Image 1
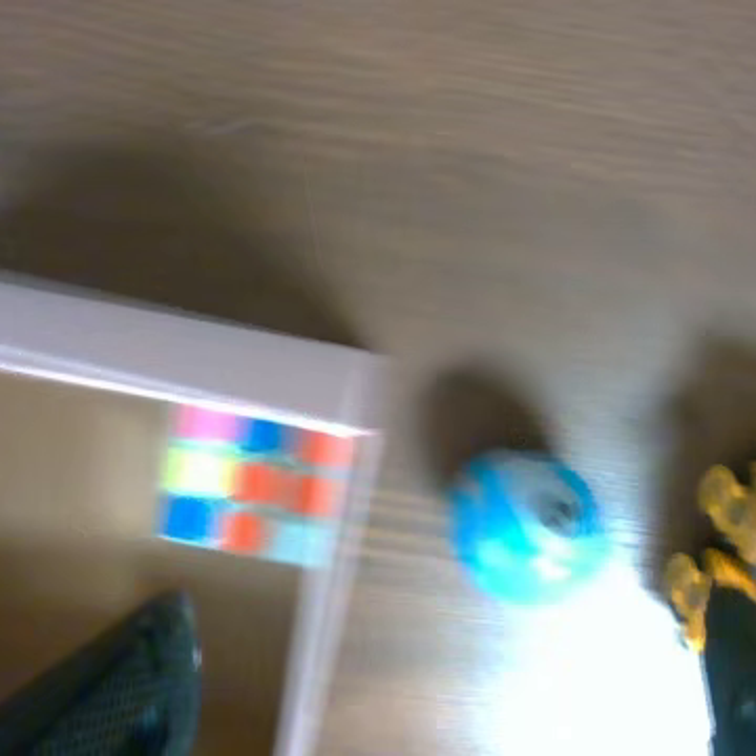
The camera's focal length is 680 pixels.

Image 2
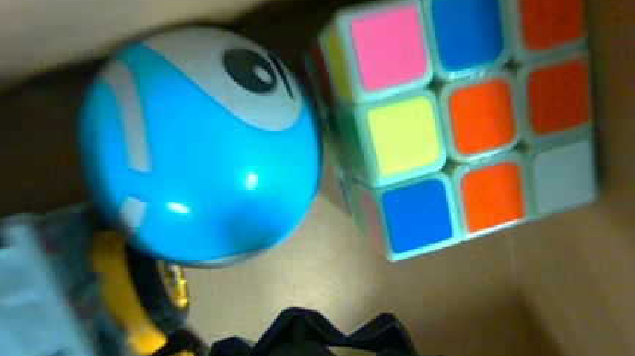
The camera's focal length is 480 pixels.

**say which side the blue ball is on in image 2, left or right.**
Left.

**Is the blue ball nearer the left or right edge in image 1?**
Right.

